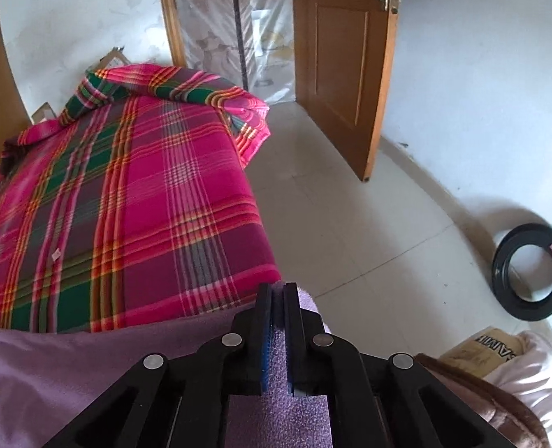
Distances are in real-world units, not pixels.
How far do you reckon pixel (258, 47) is from pixel (183, 283)? A rough figure will do.
Pixel (258, 47) and pixel (183, 283) are 72 inches apart.

For the log: distance between pixel (200, 275) and pixel (228, 195)? A rough figure will do.
The segment joining pixel (200, 275) and pixel (228, 195) has a length of 3 inches.

So is pixel (228, 195) further from the camera than 4 inches, would you say? Yes or no?
yes

